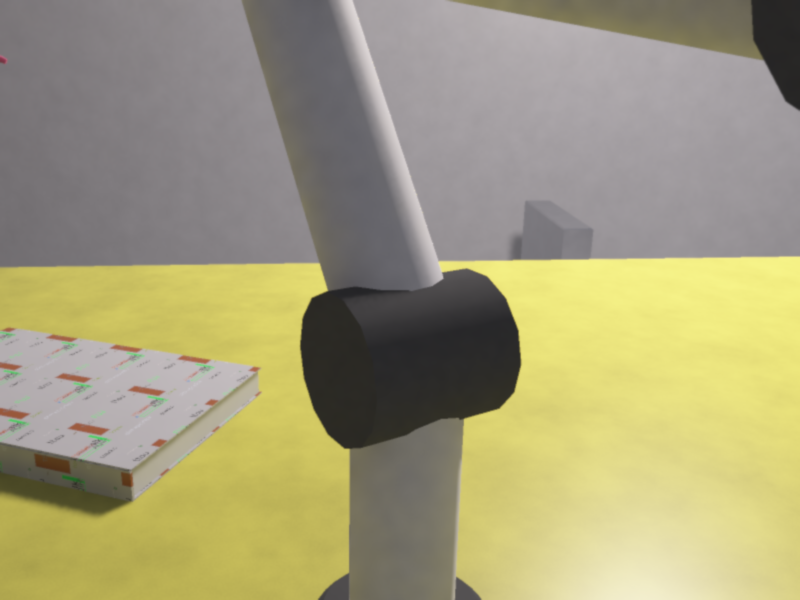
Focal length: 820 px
range to point <116, 191> (millimetres):
3040
estimated depth of point <552, 46> (millimetres):
2721
more distant of point <738, 106> / point <363, 416>:
point <738, 106>
measured depth of point <395, 534> (millimetres):
309
nearer to lens (point <385, 189> / point <146, 353>):
point <385, 189>
